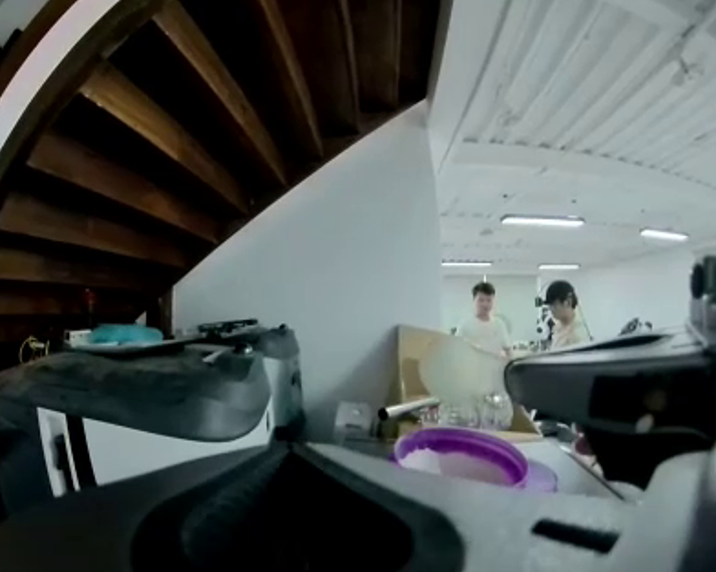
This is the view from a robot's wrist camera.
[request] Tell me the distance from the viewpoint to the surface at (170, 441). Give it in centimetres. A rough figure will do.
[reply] About 31 cm from the camera.
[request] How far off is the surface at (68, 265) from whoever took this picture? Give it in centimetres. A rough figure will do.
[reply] That's 83 cm.
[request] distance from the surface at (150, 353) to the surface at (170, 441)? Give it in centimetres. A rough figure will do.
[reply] ~22 cm
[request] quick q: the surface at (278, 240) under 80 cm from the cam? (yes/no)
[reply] no
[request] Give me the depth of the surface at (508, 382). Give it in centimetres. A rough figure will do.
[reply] Roughly 16 cm.
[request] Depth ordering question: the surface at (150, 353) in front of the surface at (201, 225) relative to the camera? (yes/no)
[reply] yes
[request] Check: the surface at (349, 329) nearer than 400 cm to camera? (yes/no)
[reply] yes
